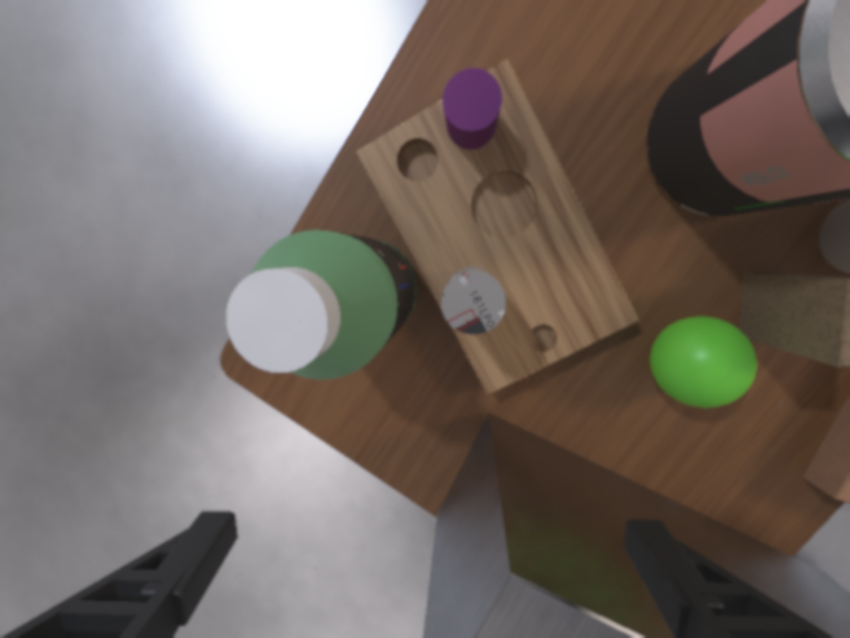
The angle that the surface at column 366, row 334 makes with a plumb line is 32°.
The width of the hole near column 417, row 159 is 20 mm.
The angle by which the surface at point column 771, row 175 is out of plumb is 0°.
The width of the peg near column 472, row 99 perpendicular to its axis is 24 mm.
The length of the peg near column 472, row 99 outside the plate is 34 mm.
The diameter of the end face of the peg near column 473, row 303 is 24 mm.
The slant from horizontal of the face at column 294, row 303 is 0°.
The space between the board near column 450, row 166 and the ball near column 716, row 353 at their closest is 12 mm.
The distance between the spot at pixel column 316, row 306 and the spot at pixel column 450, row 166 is 121 mm.
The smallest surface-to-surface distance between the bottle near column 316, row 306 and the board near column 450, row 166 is 5 mm.
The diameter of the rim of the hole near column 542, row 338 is 14 mm.
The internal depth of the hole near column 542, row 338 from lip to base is 7 mm.
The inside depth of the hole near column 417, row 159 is 10 mm.
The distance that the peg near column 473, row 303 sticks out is 55 mm.
